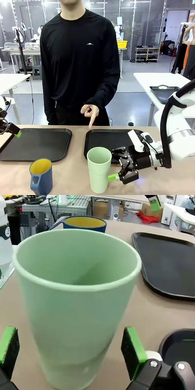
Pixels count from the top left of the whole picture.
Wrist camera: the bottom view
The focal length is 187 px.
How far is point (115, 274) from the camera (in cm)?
15.7
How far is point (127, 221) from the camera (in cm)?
366.4
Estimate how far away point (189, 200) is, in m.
1.188
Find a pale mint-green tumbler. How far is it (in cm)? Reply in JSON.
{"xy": [77, 305], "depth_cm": 9.8}
